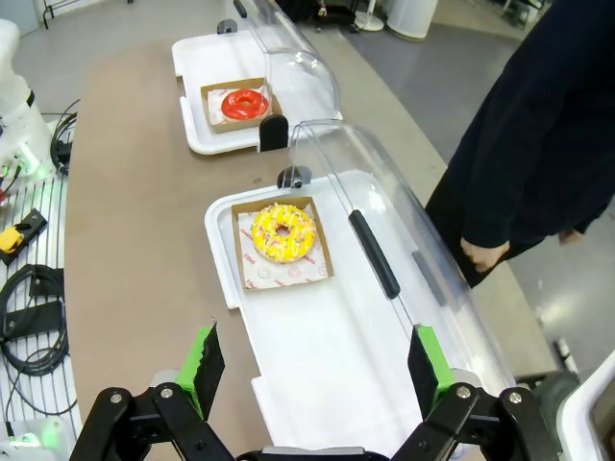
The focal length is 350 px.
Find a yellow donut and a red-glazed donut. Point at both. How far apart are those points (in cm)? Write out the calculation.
Yellow donut: pixel (281, 249), depth ≈ 49.6 cm
Red-glazed donut: pixel (244, 105), depth ≈ 64.2 cm
Gap across the image ≈ 29.0 cm
Depth gap = 64.2 − 49.6 = 14.6 cm
Total distance = √(gap across the image² + depth gap²) = √(29.0² + 14.6²) = 32.5 cm
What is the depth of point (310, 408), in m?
0.408
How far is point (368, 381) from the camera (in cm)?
43.5
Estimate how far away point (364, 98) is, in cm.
217.9
